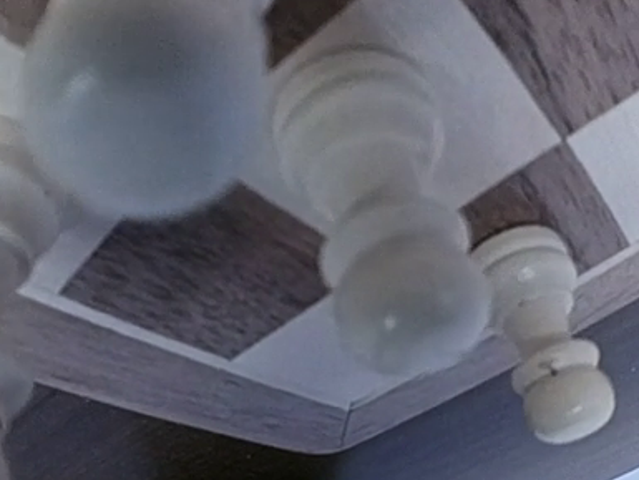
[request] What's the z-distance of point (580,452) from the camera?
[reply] 275 millimeters
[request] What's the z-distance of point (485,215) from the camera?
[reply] 71 millimeters
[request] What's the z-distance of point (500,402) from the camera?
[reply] 189 millimeters
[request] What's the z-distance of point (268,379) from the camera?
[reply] 95 millimeters
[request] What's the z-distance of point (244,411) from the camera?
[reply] 104 millimeters
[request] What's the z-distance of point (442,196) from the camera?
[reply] 67 millimeters
